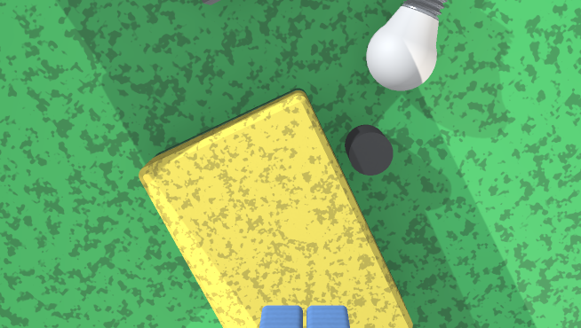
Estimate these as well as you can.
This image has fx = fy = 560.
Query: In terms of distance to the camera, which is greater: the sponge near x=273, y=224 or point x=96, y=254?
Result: Point x=96, y=254 lies farther out.
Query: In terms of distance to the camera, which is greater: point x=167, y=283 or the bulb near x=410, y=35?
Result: Point x=167, y=283 lies farther out.
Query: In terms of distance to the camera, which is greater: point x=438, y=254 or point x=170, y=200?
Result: Point x=438, y=254 lies farther out.
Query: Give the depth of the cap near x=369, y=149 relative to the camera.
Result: Depth: 0.196m.
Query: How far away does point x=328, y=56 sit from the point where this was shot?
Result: 0.204m, roughly.
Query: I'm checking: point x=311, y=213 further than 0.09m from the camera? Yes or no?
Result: Yes.
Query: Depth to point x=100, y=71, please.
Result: Point x=100, y=71 sits about 0.205m away.
